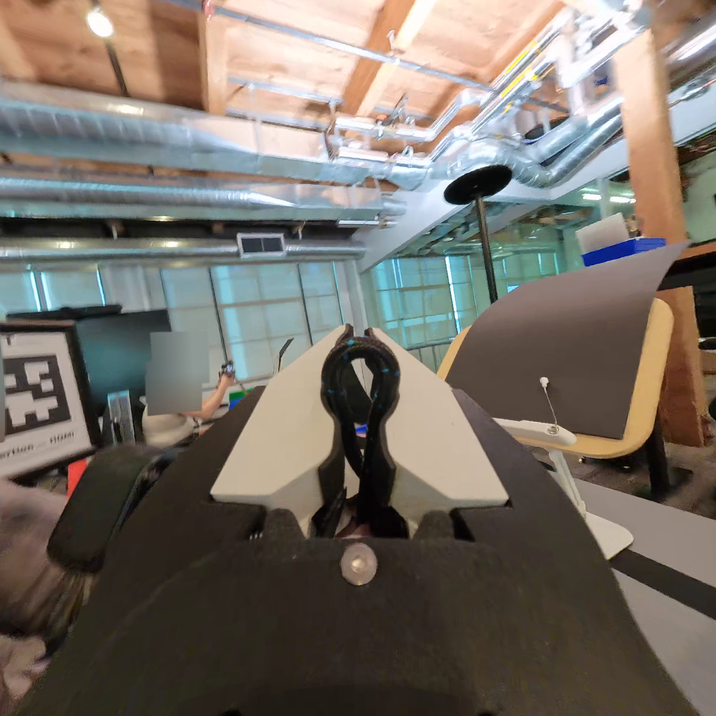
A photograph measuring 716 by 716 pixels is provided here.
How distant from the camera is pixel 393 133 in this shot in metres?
2.949

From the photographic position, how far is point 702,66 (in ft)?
6.345

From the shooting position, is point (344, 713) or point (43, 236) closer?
point (344, 713)

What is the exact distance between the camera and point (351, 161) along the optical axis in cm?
296.8

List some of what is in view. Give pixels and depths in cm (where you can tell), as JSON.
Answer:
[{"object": "marker board", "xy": [34, 395], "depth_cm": 61.3}, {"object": "black pole lamp", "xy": [484, 252], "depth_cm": 189.6}, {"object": "white stand", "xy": [562, 464], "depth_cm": 40.3}, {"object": "cable", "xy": [337, 372]}, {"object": "dark-backed chair", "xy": [562, 356], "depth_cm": 43.3}]

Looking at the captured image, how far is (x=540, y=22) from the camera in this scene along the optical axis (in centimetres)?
245.2

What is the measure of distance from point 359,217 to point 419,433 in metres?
4.494

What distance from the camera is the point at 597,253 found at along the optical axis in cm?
139.5

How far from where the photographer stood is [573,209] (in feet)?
14.559

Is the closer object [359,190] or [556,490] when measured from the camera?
[556,490]

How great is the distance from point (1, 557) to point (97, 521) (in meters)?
0.325

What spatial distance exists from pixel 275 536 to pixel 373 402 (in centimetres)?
5.4

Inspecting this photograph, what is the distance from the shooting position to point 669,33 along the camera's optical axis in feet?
6.948

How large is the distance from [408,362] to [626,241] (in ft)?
5.678

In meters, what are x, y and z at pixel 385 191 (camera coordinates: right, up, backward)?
(0.395, 2.366, -4.268)

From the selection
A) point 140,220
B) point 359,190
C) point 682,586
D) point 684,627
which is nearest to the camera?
point 684,627

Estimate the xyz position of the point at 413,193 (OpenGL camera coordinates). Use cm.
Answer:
(75.0, 221.4, -404.0)

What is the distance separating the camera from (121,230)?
4.119m
